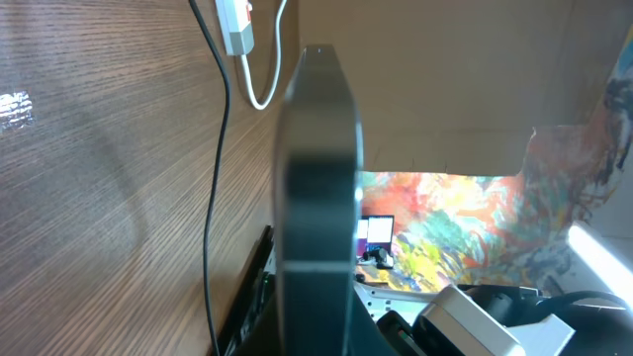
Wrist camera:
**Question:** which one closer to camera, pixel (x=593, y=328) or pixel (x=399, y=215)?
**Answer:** pixel (x=593, y=328)

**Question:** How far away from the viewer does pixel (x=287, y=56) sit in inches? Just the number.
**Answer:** 28.5

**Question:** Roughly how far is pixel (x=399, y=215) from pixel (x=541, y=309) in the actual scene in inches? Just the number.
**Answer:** 103.0

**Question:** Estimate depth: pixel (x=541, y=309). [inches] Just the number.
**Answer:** 8.5

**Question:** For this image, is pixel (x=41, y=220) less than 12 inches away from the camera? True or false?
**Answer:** true

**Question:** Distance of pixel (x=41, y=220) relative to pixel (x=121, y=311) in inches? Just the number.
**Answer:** 4.2

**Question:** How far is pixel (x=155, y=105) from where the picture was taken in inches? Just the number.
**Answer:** 10.8

